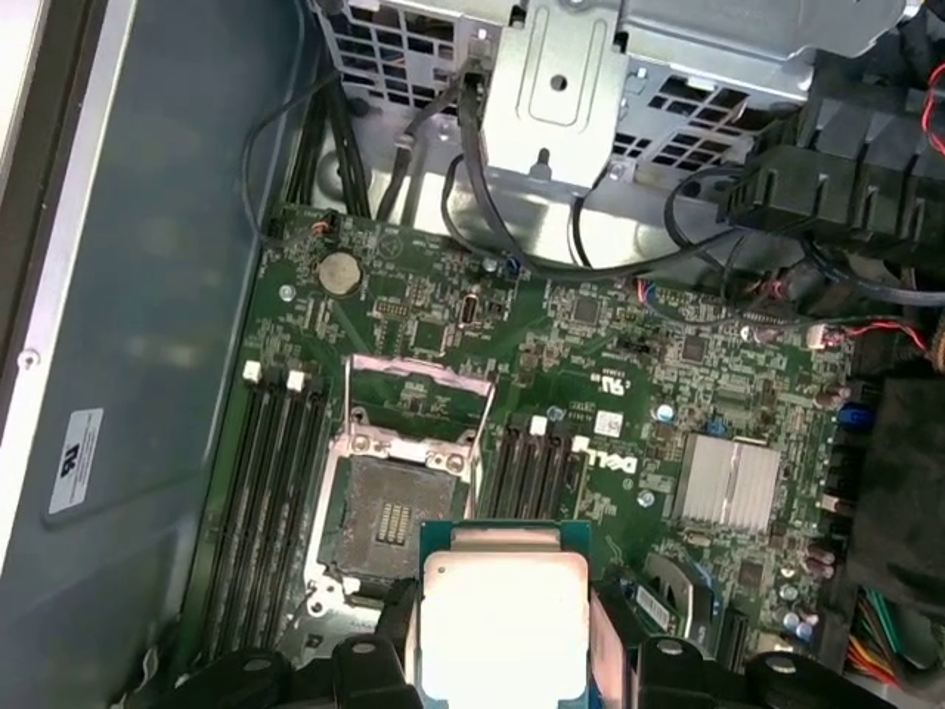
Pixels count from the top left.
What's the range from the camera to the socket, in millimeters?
Roughly 285mm
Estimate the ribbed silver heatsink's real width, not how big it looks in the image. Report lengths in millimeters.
Roughly 46mm
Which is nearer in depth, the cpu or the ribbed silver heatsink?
The cpu
